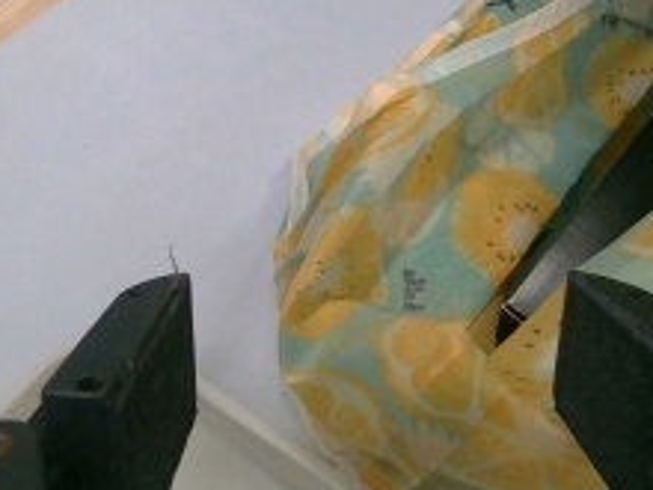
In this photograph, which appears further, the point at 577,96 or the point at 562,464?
the point at 577,96

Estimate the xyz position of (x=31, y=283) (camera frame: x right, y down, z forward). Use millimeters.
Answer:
(-128, 17, 272)

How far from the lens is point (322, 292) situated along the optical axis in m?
0.179

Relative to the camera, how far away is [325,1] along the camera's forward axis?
0.371 metres

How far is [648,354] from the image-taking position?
0.261 ft

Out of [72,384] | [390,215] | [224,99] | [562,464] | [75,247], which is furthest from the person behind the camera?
[224,99]

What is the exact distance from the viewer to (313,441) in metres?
0.219

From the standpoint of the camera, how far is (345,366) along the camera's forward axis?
0.153 meters

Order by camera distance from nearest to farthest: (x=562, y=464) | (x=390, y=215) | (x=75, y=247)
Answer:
(x=562, y=464) < (x=390, y=215) < (x=75, y=247)

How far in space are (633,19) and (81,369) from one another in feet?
0.788

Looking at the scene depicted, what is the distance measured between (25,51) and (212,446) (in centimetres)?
27.6

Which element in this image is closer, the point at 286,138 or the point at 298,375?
the point at 298,375

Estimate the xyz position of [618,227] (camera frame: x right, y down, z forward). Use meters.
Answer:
(0.088, -0.005, 0.196)

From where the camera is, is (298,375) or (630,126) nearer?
(298,375)

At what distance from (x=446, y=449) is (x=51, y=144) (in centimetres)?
26.4

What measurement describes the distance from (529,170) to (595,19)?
62 mm

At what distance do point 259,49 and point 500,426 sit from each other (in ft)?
0.874

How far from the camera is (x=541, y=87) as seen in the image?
224mm

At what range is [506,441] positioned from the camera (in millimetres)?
142

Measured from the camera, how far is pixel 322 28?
0.357 metres

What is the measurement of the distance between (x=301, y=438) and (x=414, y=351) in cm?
9.0

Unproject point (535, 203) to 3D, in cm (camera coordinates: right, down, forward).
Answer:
(6.8, -1.3, 21.3)

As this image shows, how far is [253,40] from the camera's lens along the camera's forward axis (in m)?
0.357
